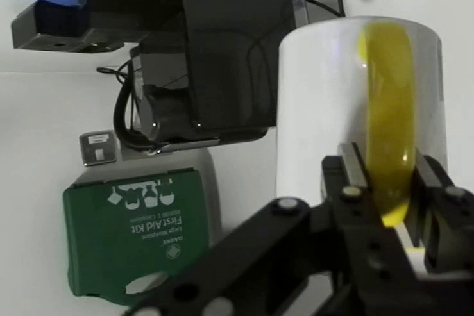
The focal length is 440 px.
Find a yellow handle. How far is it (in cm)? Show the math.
Position in the image: (384, 44)
Opposite edges: (367, 125), (414, 122)
Span in the image = sqrt((414 - 367)**2 + (125 - 122)**2) = 47 px
True span ~ 1.6 cm
Distance = focal length * true span / span in the image = 440 * 1.6 / 47 = 15.0 cm
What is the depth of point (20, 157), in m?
1.114
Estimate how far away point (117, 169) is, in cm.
124.0
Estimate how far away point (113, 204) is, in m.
1.130
